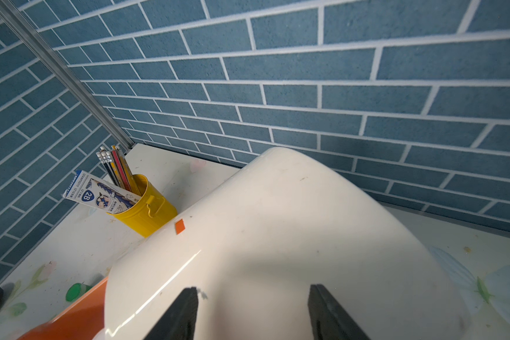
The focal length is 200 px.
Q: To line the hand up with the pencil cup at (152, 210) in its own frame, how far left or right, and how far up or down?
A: 197 mm left, 140 mm down
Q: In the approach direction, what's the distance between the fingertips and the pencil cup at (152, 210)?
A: 268 mm
